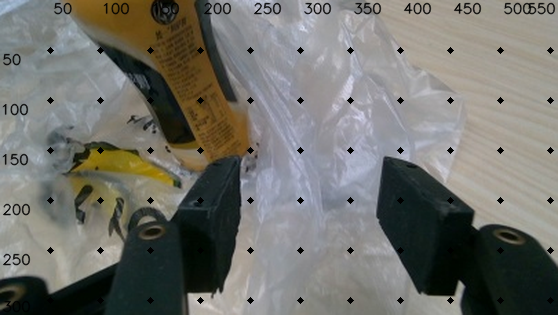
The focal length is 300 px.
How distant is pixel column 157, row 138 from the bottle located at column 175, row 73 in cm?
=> 9.3 cm
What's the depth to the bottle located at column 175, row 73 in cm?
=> 14.6 cm
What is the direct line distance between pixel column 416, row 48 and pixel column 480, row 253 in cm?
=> 23.3 cm
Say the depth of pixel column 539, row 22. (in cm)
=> 25.1 cm
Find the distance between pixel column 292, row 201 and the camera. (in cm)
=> 17.9 cm
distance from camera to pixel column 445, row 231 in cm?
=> 7.0 cm
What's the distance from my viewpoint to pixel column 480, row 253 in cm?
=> 6.4 cm
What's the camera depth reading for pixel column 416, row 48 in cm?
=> 25.3 cm
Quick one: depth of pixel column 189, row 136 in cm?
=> 18.1 cm
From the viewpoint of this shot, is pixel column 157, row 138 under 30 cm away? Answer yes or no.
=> yes
